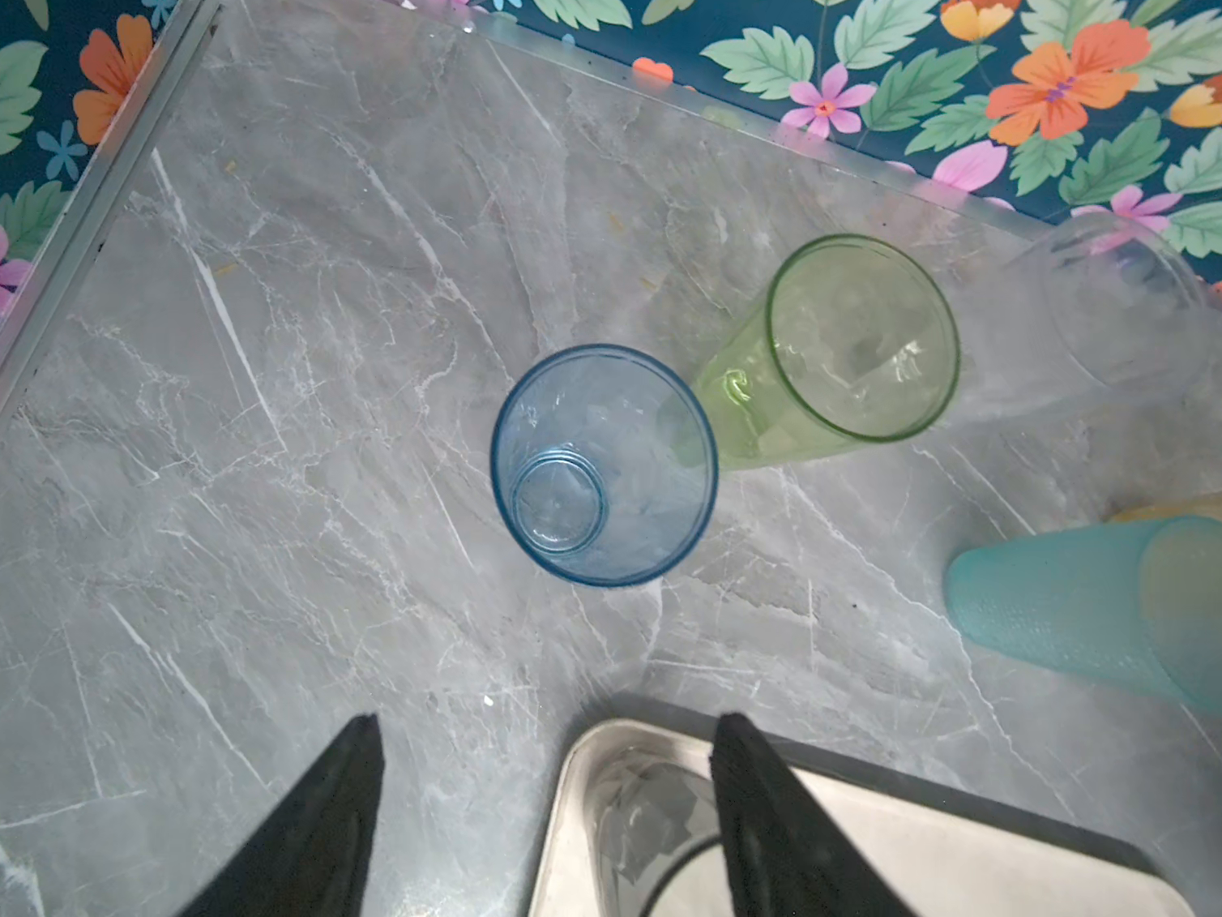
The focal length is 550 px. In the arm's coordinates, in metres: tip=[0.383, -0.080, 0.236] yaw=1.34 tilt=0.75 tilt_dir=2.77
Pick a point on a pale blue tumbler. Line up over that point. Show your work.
Pale blue tumbler: at (1148, 607)
Where the gripper would land: (496, 647)
Offset right in the image ≈ 0.276 m
Offset up in the image ≈ 0.018 m
Image right, in the arm's axes = (cos(yaw), sin(yaw)) = (cos(1.34), sin(1.34)) = (0.229, 0.973)
Image up, in the arm's axes = (-sin(yaw), cos(yaw)) = (-0.973, 0.229)
Move = offset right * image right + offset up * image up = 0.276 * (0.229, 0.973) + 0.018 * (-0.973, 0.229) = (0.046, 0.273) m
New position = tip + move = (0.383, -0.080) + (0.046, 0.273) = (0.429, 0.193) m
Distance to move = sqrt(0.046^2 + 0.273^2) = 0.277 m
Lined up already (within 0.02 m)? 0.277 >= 0.02, so no
